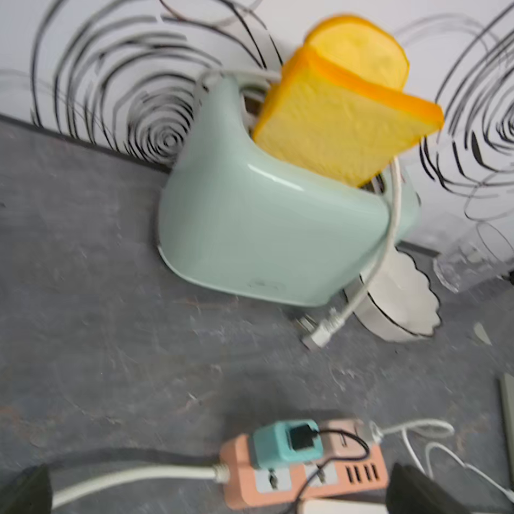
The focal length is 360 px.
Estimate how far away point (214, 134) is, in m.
0.288
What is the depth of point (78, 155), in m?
0.419
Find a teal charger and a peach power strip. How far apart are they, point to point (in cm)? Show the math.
Teal charger: pixel (283, 444), depth ≈ 26.1 cm
Peach power strip: pixel (258, 487), depth ≈ 28.7 cm
Gap across the image ≈ 4.5 cm
Depth gap = 28.7 − 26.1 = 2.6 cm
Distance = √(gap across the image² + depth gap²) = √(4.5² + 2.6²) = 5.2 cm
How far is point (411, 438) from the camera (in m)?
0.421
